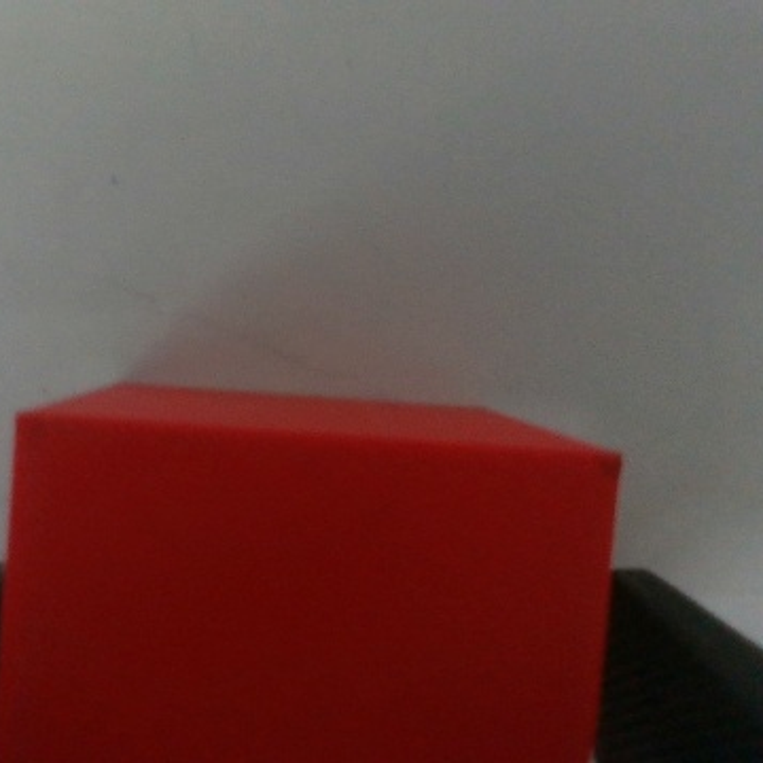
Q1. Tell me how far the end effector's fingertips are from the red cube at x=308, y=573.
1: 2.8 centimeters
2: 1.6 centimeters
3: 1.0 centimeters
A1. 1

